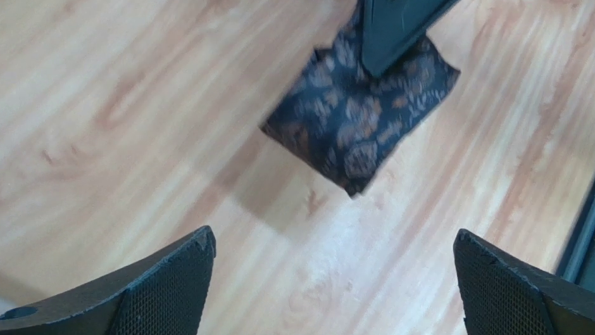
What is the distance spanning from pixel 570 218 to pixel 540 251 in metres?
0.047

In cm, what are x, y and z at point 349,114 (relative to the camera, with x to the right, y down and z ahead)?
(2.6, -2.6, 20.3)

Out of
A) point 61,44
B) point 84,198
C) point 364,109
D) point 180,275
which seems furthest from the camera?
point 61,44

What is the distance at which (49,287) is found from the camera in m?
0.276

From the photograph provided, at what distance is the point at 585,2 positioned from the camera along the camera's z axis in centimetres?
42.2

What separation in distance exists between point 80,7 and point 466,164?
33.3cm

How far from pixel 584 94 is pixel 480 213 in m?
0.182

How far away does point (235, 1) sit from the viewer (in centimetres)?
35.5

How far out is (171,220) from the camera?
298 mm

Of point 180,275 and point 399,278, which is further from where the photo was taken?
point 399,278

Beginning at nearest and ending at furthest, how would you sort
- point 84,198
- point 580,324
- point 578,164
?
point 580,324 → point 84,198 → point 578,164

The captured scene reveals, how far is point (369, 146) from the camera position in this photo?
0.202 meters

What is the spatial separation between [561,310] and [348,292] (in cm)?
23.7

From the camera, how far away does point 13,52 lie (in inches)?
12.39

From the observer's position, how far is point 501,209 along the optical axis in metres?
0.339

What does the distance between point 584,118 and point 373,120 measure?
11.93 inches

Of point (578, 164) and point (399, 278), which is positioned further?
point (578, 164)

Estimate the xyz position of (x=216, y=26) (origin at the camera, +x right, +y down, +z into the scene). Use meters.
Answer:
(-0.065, -0.115, 0.346)

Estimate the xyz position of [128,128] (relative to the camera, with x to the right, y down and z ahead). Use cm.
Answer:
(-12.2, -2.8, 31.2)

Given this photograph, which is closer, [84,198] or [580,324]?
[580,324]

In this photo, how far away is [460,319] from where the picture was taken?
308 millimetres

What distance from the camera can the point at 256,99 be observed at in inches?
13.12

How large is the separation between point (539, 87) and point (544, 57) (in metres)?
0.036
